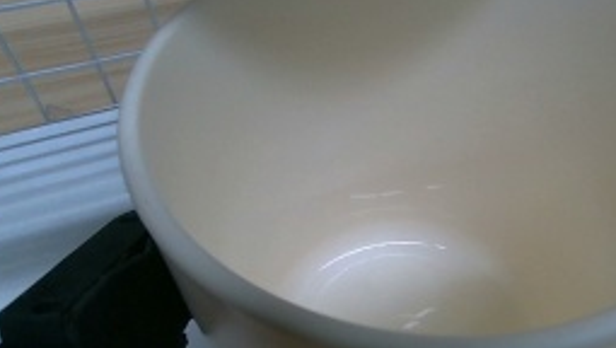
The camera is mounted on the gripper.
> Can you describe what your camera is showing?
I'm looking down into an empty, glossy cream-coloured cup or similar container, with a dark object at the lower left and a wire grid over a wood-toned surface at the upper left.
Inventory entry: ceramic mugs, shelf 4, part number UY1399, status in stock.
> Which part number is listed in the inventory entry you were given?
UY1399
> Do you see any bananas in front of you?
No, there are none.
> Which is the closer of the two, point x=54, y=151 or point x=286, y=117? Use a full sentence.
Out of point x=54, y=151 and point x=286, y=117, closest to the camera is point x=286, y=117.
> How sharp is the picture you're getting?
It's rather soft and slightly blurry.
> What distance separates the cream cup located at x=440, y=151 from the camera? I need it in mm. Use a full sentence.
The z-distance from the camera to the cream cup located at x=440, y=151 is 127 mm.
